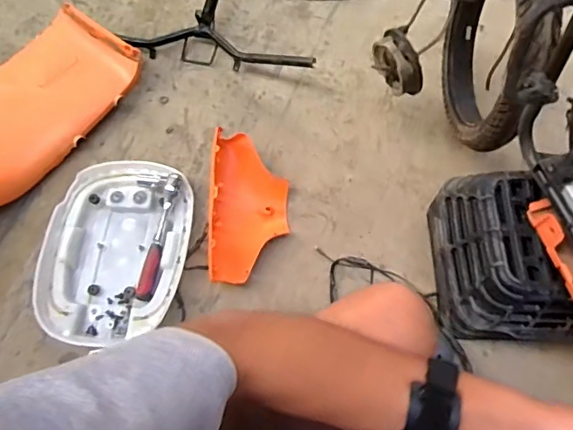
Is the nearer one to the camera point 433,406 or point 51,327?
point 433,406

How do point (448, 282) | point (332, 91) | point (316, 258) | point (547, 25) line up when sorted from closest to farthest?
point (547, 25), point (448, 282), point (316, 258), point (332, 91)

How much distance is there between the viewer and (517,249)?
0.719 metres

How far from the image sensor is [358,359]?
364mm

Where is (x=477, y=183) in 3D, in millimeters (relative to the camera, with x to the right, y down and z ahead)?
(298, -50, 773)

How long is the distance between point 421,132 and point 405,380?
772mm

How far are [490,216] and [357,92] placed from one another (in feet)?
1.562

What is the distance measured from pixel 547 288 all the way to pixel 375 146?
18.01 inches

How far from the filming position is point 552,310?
0.725 m

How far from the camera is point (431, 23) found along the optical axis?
1230 mm

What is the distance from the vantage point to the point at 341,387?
14.17 inches

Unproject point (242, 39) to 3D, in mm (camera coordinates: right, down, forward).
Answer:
(-106, -416, 1155)

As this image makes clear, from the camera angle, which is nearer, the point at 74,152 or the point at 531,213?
the point at 531,213

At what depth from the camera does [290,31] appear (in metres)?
1.162

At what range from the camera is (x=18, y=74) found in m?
1.025

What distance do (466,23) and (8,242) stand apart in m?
0.990

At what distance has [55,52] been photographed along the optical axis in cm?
103.8

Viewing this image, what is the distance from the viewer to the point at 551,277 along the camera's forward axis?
2.285 ft

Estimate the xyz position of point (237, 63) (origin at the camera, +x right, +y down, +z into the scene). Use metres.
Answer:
(-0.109, -0.340, 1.093)

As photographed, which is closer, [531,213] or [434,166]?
[531,213]

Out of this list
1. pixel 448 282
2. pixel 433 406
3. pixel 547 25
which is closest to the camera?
pixel 433 406

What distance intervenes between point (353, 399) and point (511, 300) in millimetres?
452

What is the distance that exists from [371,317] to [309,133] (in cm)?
66.8
